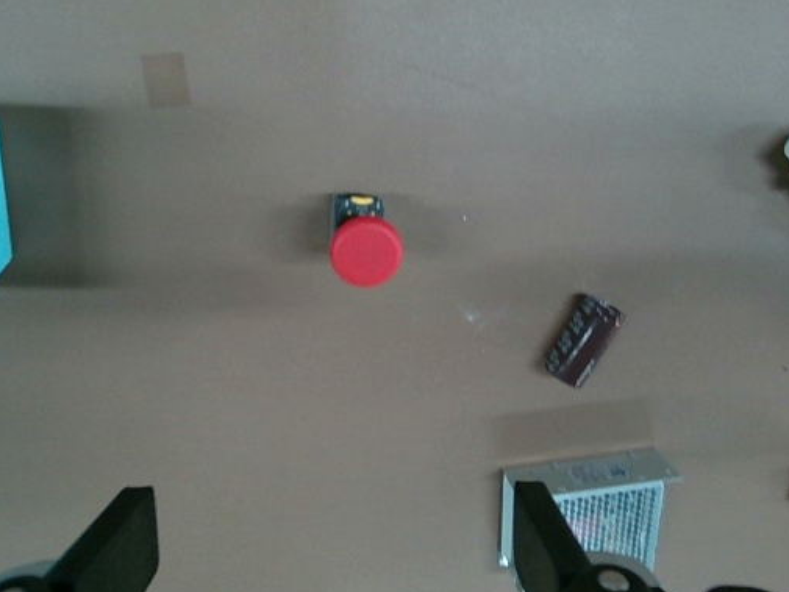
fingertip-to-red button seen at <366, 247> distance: 16.8 cm
